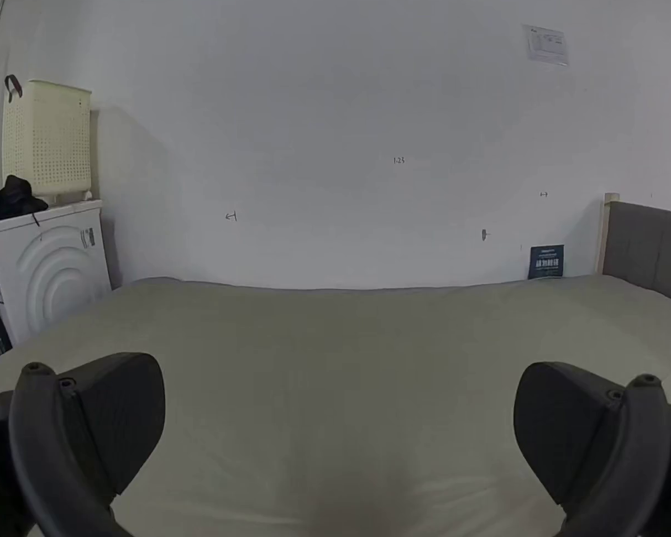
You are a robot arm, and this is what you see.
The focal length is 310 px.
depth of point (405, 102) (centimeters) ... 99.3
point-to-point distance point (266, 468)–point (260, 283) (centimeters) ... 88.2
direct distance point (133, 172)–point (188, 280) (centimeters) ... 53.3
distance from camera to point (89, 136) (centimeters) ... 103.0
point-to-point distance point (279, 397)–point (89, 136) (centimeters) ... 135.0
